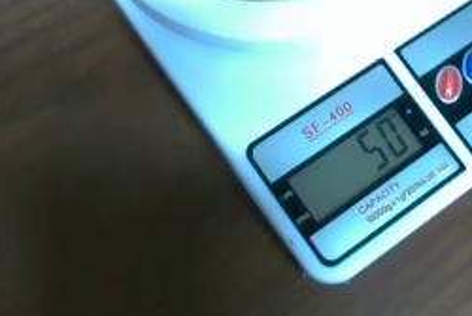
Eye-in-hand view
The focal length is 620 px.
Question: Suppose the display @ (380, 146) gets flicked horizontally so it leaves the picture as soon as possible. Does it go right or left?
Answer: right

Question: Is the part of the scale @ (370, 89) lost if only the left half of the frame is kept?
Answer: yes

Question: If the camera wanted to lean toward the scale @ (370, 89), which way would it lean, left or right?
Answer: right

